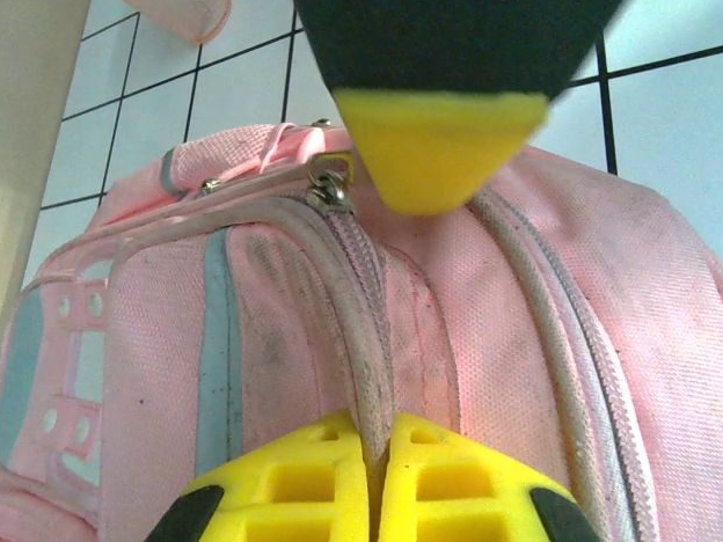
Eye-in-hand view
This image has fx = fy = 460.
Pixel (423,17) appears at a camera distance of 6.1 cm.
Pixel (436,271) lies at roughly 10.6 cm from the camera.
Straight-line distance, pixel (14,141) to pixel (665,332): 58.2 cm.
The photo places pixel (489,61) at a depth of 6.5 cm.
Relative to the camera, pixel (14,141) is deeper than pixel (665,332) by 36.9 cm.
